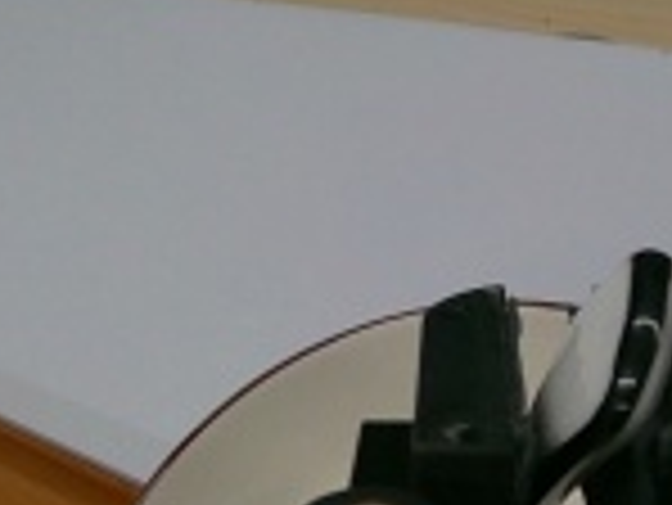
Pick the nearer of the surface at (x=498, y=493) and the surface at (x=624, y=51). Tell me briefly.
I'd say the surface at (x=498, y=493).

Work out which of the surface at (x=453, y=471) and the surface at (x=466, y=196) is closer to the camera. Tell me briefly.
The surface at (x=453, y=471) is in front.

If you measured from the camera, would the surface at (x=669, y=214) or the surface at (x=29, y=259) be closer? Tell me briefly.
The surface at (x=669, y=214) is closest.

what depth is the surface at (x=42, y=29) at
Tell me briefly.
Approximately 503 mm.

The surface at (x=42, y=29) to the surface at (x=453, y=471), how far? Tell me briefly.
Straight line: 472 mm.

